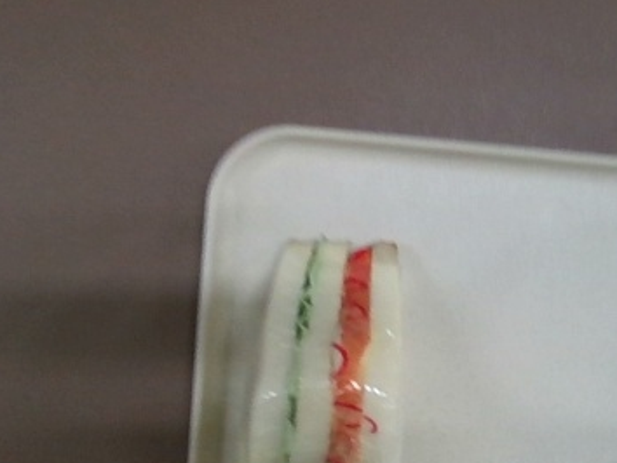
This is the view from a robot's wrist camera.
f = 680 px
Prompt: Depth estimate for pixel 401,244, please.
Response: Its depth is about 28.4 centimeters.

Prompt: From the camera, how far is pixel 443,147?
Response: 28.2 centimeters, roughly.

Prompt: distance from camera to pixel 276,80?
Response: I'd estimate 28.8 centimeters.

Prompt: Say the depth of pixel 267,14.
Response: 28.8 centimeters.

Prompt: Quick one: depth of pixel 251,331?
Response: About 28.5 centimeters.

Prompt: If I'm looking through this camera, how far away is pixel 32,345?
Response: Pixel 32,345 sits about 29.6 centimeters away.

